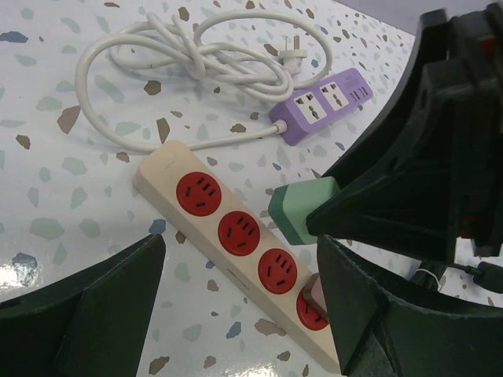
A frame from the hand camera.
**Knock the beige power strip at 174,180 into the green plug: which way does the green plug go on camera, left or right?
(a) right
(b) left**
(a) right

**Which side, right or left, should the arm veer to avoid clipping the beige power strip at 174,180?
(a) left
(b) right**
(b) right

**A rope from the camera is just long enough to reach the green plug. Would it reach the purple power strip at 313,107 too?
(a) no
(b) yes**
(a) no

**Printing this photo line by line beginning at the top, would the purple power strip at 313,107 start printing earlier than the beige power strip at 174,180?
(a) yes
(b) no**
(a) yes

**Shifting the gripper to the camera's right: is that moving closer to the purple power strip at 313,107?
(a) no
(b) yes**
(b) yes

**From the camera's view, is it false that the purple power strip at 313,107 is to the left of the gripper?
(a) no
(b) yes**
(b) yes

